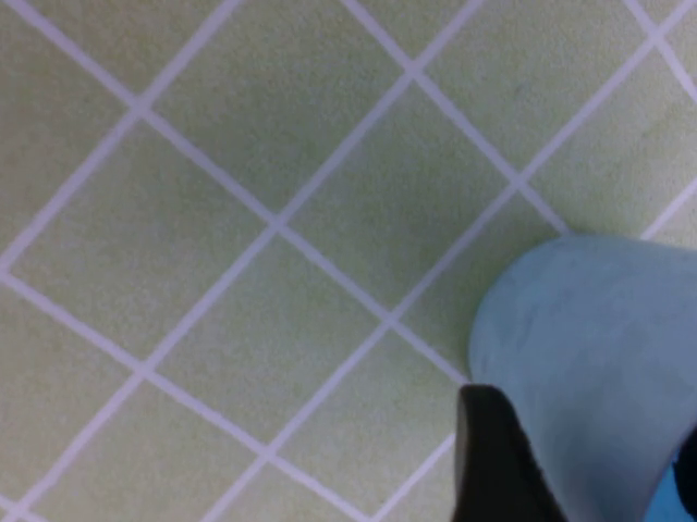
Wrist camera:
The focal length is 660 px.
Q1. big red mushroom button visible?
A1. Nope

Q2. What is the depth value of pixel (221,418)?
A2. 17.1 centimeters

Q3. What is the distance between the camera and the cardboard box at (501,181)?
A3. Cardboard box not found

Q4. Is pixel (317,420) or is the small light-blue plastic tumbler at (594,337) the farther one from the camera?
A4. Pixel (317,420)

